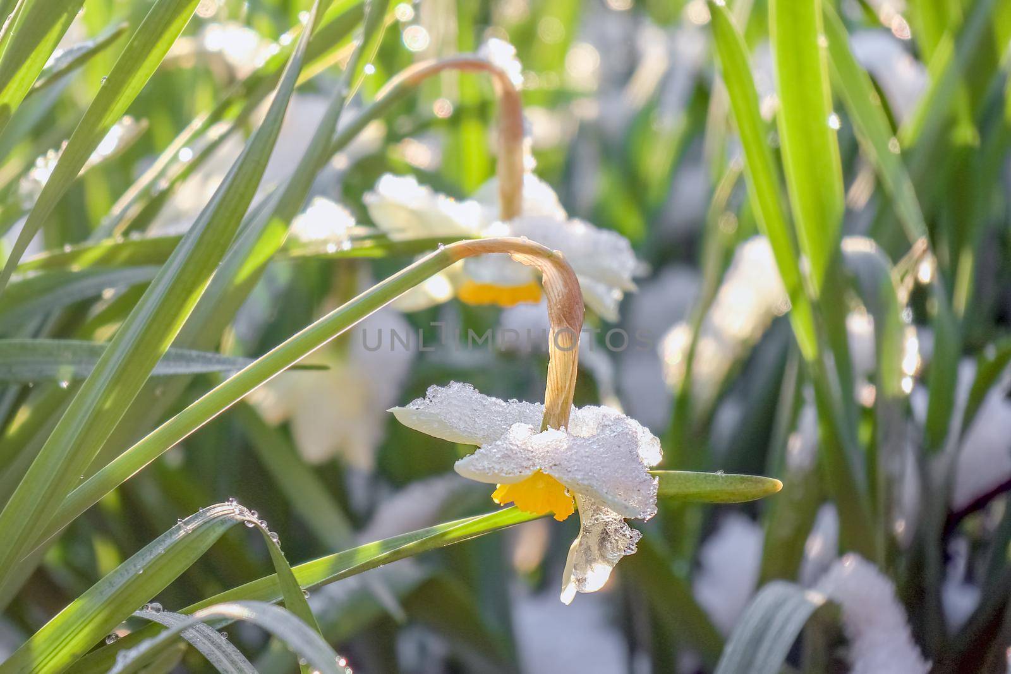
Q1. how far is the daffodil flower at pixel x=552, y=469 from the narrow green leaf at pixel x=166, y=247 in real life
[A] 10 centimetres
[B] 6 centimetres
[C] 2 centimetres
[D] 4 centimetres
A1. A

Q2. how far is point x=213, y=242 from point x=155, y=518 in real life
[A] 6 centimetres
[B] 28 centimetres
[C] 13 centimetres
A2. C

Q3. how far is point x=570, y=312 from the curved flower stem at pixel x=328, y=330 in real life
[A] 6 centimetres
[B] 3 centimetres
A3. B

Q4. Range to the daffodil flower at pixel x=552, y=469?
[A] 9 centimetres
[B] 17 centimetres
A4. B

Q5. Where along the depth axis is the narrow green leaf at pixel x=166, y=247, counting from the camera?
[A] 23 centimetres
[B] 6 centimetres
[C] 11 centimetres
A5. A

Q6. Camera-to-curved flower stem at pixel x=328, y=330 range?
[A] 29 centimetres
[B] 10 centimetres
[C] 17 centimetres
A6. C

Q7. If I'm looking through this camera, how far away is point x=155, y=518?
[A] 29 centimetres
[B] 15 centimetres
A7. A

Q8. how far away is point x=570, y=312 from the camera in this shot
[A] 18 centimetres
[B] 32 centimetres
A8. A

